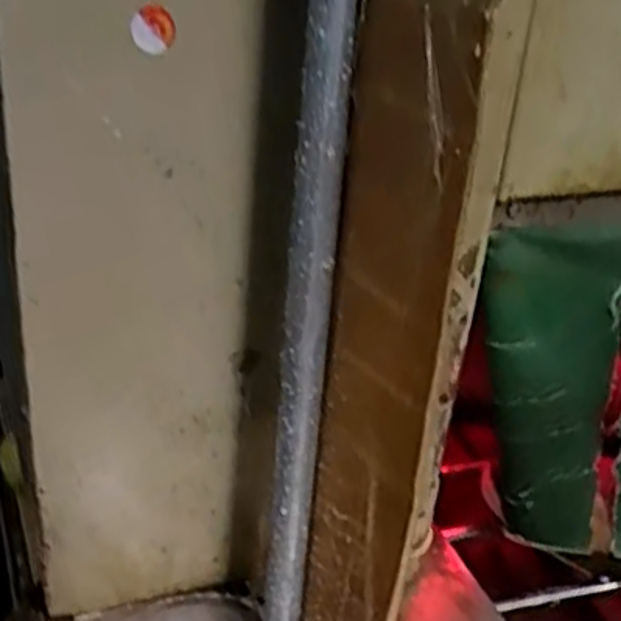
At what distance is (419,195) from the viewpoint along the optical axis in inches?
13.81

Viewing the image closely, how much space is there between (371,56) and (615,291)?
0.24 meters

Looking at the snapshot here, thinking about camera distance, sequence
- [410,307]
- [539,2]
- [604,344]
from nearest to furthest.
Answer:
[410,307], [539,2], [604,344]

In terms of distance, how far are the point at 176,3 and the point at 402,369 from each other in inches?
7.03

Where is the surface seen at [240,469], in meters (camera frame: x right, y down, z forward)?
(-0.039, 0.088, 0.505)

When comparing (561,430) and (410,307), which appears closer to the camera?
(410,307)

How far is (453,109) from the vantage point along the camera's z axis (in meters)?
0.33

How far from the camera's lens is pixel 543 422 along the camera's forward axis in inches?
22.33

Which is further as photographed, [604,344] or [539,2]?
[604,344]

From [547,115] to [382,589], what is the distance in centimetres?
24.7

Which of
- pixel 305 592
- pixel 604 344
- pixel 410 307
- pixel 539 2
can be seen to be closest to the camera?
pixel 410 307

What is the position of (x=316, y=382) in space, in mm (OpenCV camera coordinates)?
(3, 33, 426)

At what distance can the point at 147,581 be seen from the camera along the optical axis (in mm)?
515

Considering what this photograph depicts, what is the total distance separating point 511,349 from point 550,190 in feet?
0.33

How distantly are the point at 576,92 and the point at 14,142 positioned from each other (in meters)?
0.30

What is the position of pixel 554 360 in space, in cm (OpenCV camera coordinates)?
(14.5, 3.0, 54.8)

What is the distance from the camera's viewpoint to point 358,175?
385 mm

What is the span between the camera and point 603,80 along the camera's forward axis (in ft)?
1.56

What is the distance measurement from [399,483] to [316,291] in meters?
0.09

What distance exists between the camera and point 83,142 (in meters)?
0.53

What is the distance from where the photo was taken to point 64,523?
478mm

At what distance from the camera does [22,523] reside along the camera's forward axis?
76.8 centimetres

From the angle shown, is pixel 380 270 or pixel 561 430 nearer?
pixel 380 270
